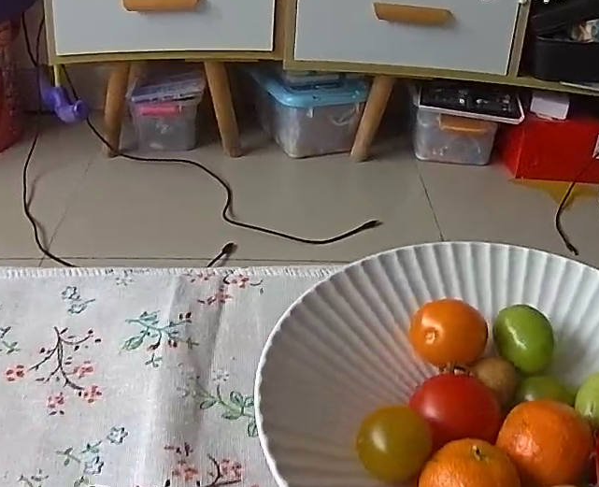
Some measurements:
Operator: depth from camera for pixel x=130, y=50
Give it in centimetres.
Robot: 107.2 cm
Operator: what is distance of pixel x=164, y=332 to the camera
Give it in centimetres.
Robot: 33.6 cm
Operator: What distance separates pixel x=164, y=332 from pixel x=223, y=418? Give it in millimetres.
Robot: 60 mm
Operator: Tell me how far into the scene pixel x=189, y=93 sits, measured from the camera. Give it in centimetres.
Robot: 116.2 cm
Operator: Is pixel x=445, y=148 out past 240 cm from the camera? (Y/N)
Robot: N
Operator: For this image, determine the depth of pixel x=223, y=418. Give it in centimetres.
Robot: 29.8 cm
